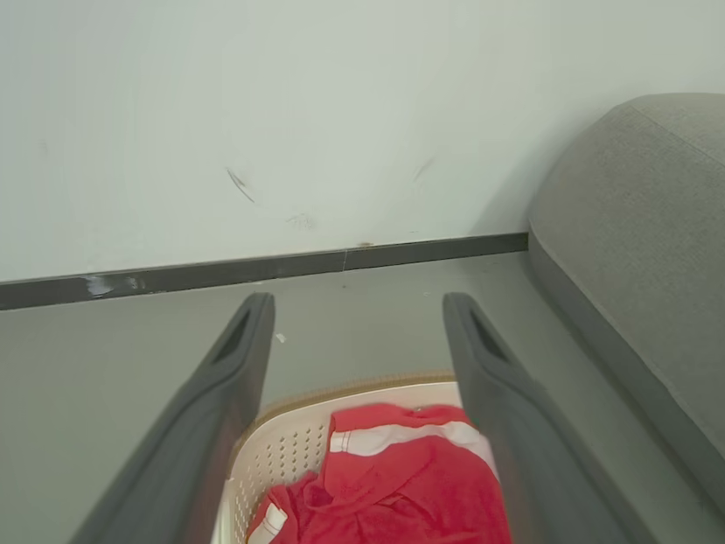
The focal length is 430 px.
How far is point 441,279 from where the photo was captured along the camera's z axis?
27.82 inches

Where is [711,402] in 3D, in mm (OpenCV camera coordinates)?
(360, 136, 438)

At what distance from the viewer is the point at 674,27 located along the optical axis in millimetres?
521

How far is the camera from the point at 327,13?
40.8 cm

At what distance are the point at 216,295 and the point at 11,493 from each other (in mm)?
299

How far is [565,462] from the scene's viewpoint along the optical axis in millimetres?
66

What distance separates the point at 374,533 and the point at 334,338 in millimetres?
241

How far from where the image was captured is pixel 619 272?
51.7 centimetres

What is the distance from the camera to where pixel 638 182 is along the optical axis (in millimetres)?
485

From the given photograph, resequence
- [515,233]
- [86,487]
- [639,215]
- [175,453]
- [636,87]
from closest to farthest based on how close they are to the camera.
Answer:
[175,453] → [86,487] → [639,215] → [636,87] → [515,233]

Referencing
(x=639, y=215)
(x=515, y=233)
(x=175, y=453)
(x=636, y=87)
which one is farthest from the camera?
(x=515, y=233)

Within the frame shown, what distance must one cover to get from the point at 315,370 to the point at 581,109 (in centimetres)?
51.2

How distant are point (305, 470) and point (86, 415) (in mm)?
247

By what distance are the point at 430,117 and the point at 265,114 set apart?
0.678 feet

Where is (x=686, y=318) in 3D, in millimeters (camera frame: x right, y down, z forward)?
(344, 50, 448)

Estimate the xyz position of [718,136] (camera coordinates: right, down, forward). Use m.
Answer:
(0.383, -0.145, 0.437)

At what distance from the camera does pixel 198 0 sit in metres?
0.370

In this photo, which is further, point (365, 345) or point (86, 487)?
point (365, 345)

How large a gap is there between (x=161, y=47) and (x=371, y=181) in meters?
0.295

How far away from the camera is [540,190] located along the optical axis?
0.644m

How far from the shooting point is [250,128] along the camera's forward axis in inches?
18.81

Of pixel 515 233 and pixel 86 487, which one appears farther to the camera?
pixel 515 233
